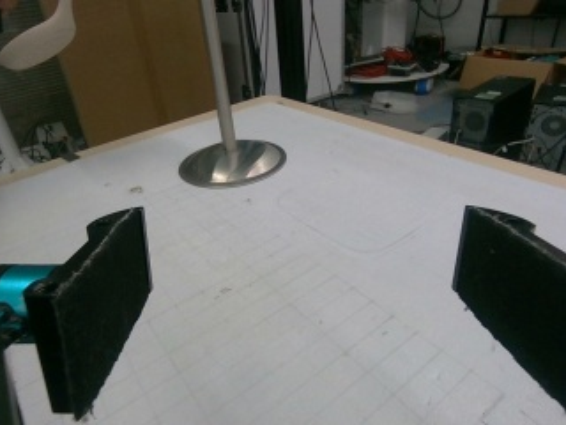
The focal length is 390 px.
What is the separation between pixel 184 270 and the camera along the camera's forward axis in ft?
1.110

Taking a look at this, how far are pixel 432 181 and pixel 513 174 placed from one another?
8.9cm

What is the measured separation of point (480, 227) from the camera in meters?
0.081

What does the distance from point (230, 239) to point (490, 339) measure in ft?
0.744

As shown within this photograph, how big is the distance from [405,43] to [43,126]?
294.2 centimetres

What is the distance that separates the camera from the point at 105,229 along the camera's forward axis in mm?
81

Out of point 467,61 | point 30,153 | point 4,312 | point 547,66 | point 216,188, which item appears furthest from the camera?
point 467,61

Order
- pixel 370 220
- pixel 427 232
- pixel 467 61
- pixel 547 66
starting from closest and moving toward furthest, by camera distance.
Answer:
pixel 427 232, pixel 370 220, pixel 547 66, pixel 467 61

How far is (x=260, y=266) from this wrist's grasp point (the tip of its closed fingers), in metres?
0.228

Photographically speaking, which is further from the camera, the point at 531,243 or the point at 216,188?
the point at 216,188

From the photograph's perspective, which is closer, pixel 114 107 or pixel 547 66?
pixel 114 107

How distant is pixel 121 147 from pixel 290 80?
3.599ft

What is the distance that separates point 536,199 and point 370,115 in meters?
2.474

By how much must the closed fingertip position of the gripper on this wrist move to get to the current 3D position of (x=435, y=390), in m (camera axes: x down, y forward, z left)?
(0.098, 0.117, -0.087)

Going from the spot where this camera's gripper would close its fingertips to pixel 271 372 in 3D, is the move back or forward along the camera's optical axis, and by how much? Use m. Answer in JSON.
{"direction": "forward", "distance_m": 0.133}

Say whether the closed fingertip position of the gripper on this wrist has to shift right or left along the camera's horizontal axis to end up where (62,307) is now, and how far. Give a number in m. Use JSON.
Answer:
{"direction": "left", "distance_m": 0.038}

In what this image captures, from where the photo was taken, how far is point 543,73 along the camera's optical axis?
7.124 ft

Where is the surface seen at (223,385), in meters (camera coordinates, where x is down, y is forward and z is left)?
(0.109, 0.240, 0.038)

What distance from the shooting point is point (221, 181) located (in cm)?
47.2

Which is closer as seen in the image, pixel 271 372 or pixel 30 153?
pixel 271 372

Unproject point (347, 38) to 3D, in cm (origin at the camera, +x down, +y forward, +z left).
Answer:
(-148.4, 329.4, -54.4)

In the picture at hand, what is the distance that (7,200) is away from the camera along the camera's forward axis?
489 mm

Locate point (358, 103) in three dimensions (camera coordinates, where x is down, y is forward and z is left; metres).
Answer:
(-0.841, 3.004, -0.576)

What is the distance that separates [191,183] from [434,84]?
3258 millimetres

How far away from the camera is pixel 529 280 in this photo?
0.070 m

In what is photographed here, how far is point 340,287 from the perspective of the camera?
0.307 meters

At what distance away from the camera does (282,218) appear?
0.397 meters
